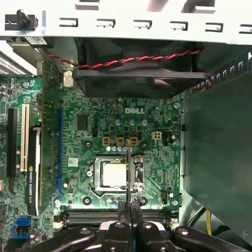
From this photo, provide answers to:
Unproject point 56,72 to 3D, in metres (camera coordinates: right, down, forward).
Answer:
(-0.082, -0.064, 0.245)

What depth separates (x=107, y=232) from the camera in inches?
4.03

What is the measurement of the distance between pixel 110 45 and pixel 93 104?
14.6 centimetres

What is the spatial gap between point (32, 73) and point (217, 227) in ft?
1.08

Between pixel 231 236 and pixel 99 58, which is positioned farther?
pixel 231 236

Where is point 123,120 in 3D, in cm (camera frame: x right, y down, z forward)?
(-0.3, -0.7, 28.1)

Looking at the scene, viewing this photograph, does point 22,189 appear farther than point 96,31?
Yes

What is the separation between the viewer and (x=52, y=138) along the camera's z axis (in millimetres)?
233

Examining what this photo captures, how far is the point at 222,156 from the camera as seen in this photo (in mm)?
195

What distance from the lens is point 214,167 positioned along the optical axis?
0.21m

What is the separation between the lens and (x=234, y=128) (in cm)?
17.8

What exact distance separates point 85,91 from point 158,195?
174 mm

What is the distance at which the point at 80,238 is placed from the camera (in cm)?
9.6

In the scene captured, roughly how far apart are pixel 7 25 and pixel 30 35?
0.048 feet

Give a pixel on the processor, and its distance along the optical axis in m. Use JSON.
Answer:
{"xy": [114, 175], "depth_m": 0.272}

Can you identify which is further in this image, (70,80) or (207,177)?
(70,80)

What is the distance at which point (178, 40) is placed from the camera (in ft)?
0.42

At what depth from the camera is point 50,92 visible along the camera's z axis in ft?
0.73
